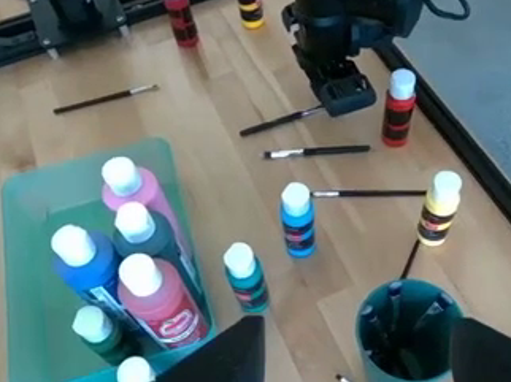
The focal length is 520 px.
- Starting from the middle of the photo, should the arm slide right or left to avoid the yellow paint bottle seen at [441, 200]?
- left
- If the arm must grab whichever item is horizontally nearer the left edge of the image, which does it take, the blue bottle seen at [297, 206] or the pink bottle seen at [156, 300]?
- the pink bottle
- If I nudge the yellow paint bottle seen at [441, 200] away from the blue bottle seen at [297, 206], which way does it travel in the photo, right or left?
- right
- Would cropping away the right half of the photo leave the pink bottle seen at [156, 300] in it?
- yes
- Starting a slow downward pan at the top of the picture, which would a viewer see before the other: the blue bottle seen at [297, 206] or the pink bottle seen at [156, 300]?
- the blue bottle
